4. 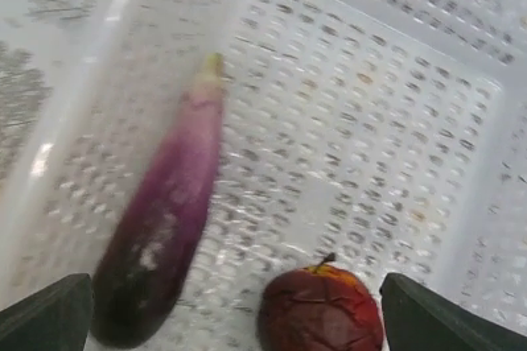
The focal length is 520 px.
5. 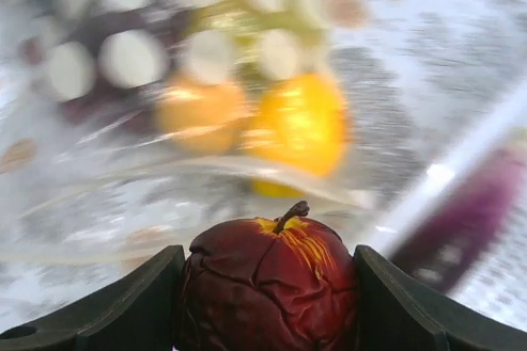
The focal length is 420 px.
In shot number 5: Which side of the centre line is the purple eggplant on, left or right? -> right
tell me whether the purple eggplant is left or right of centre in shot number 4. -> left
